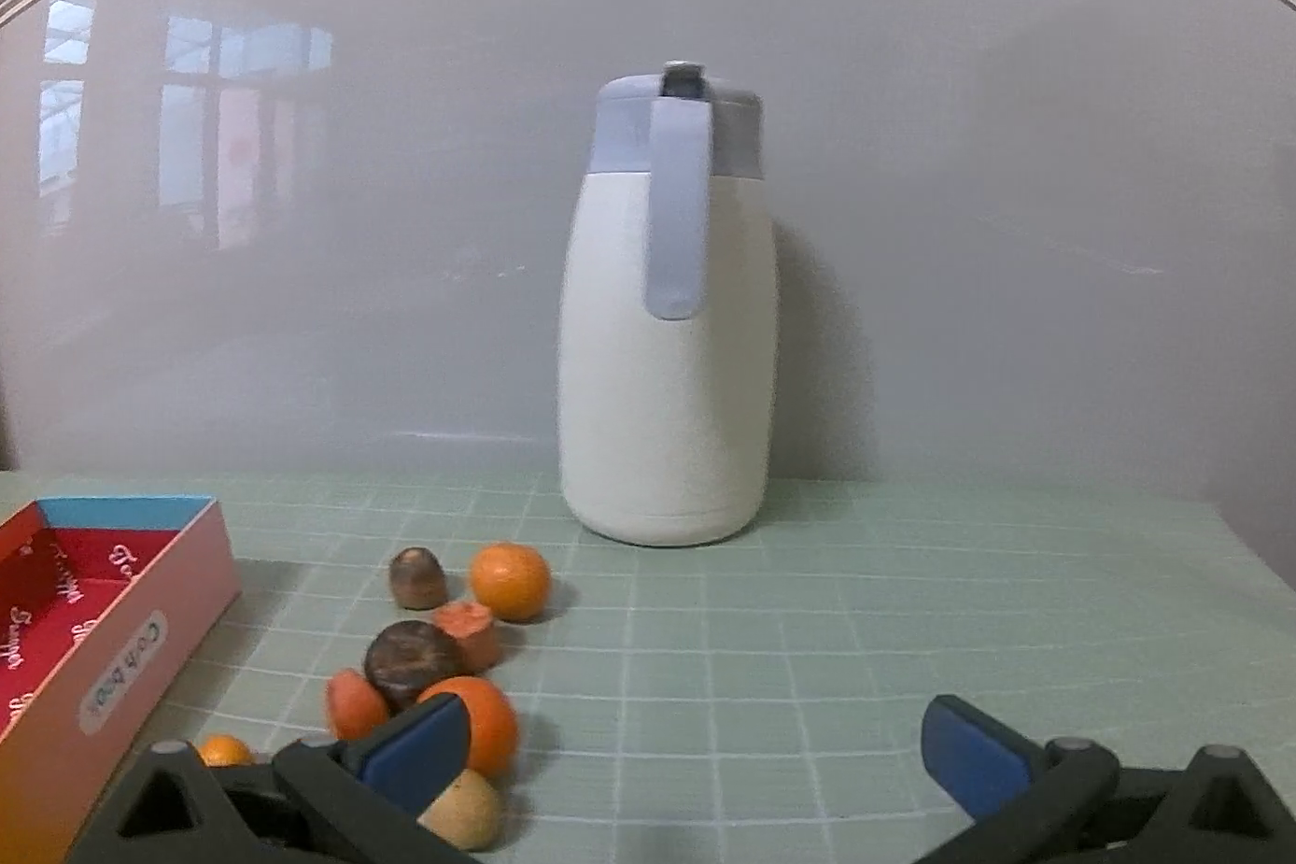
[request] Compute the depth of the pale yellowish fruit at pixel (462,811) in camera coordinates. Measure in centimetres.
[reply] Approximately 20.3 cm.
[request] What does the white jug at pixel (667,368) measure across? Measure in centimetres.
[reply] About 12.4 cm.
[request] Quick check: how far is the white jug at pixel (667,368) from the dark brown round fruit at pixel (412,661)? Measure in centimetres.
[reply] My estimate is 19.6 cm.
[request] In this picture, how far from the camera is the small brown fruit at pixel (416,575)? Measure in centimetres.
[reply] Roughly 33.3 cm.
